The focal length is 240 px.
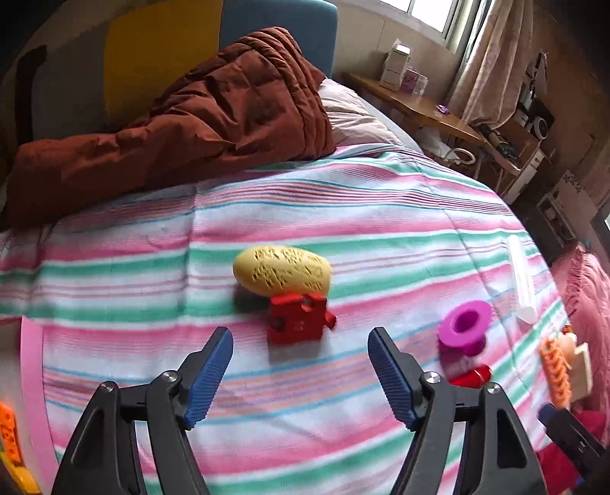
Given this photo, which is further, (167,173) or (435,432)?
(167,173)

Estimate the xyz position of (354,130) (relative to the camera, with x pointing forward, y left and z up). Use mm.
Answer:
(352, -95, 236)

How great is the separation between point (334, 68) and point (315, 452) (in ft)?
3.955

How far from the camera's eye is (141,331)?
142 millimetres

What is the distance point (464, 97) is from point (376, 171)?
1.329 meters

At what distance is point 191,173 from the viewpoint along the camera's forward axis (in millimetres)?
221

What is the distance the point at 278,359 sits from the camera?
0.156 m

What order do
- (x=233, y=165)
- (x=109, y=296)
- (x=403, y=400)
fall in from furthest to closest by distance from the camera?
(x=233, y=165) → (x=109, y=296) → (x=403, y=400)

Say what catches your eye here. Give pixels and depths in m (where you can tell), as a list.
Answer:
- headboard (164, 45)
- striped bedspread (343, 236): 0.226 m
- yellow textured oval toy (282, 274): 0.165 m
- red plastic puzzle-piece block (299, 318): 0.154 m

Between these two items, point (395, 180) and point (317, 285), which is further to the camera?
point (395, 180)

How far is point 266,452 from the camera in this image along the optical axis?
0.117 metres

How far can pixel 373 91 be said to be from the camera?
66.3cm

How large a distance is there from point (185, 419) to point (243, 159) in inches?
9.73

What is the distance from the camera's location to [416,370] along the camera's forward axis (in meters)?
0.077

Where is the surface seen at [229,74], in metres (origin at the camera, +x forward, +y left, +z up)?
(0.246, 0.104, 0.282)

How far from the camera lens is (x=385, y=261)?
0.722 feet

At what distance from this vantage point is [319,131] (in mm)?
286

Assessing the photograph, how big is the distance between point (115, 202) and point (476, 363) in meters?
0.426
